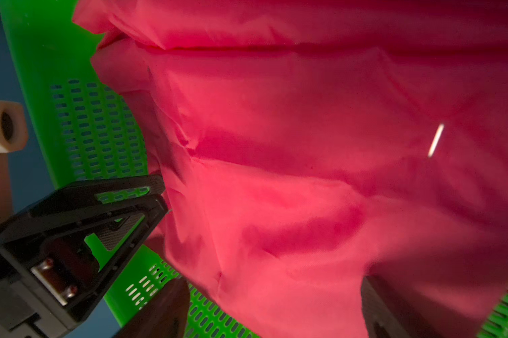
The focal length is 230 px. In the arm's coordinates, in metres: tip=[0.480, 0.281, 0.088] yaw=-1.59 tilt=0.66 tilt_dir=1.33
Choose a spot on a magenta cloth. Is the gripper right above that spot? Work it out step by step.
Magenta cloth: at (290, 84)
Spot straight below the gripper: (293, 270)
Error right in the image ~ -0.002 m
Error up in the image ~ 0.080 m
Image right, in the arm's axes = (cos(yaw), sin(yaw)) = (cos(-1.59), sin(-1.59)) = (-0.019, -1.000)
Image up, in the arm's axes = (-sin(yaw), cos(yaw)) = (1.000, -0.019)
Move = error right * image right + error up * image up = -0.002 * (-0.019, -1.000) + 0.080 * (1.000, -0.019) = (0.080, 0.000) m
New position = tip + move = (0.480, 0.281) + (0.080, 0.000) = (0.560, 0.281) m
Length of the move = sqrt(0.080**2 + 0.000**2) = 0.080 m
Lined up (within 0.02 m)? 0.080 >= 0.02, so no
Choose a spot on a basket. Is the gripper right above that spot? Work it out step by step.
Basket: at (87, 130)
Spot straight below the gripper: (293, 270)
Error right in the image ~ -0.207 m
Error up in the image ~ 0.044 m
Image right, in the arm's axes = (cos(yaw), sin(yaw)) = (cos(-1.59), sin(-1.59)) = (-0.019, -1.000)
Image up, in the arm's axes = (-sin(yaw), cos(yaw)) = (1.000, -0.019)
Move = error right * image right + error up * image up = -0.207 * (-0.019, -1.000) + 0.044 * (1.000, -0.019) = (0.048, 0.206) m
New position = tip + move = (0.480, 0.281) + (0.048, 0.206) = (0.528, 0.487) m
Length of the move = sqrt(0.048**2 + 0.206**2) = 0.212 m
Lined up (within 0.02 m)? 0.212 >= 0.02, so no
